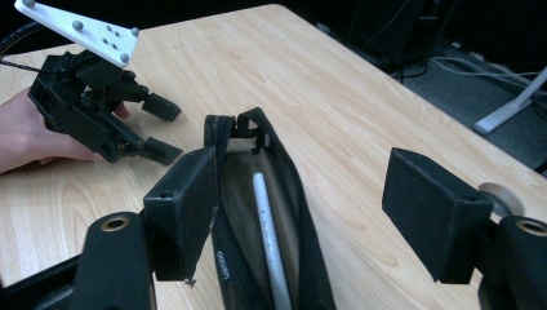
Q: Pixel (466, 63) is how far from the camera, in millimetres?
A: 1779 mm
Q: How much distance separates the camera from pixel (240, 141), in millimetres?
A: 341 mm
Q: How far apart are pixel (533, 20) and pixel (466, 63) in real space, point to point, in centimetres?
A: 35 cm
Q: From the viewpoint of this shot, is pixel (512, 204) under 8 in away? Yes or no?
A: no
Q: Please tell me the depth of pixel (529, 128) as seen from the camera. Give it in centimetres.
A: 143 cm
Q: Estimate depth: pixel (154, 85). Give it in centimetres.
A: 40 cm
